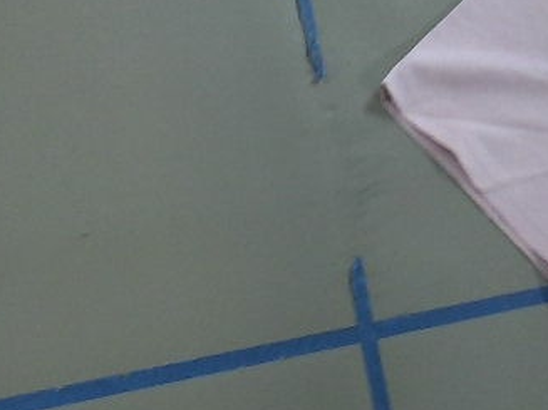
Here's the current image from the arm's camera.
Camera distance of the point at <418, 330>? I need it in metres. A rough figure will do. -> 0.43 metres
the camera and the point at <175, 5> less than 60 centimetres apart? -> yes
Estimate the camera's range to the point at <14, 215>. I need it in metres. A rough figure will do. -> 0.40 metres
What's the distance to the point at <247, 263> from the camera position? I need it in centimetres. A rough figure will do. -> 42 centimetres
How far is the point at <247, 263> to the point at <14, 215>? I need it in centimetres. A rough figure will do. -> 12 centimetres
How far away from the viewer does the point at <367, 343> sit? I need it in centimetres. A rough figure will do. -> 42 centimetres
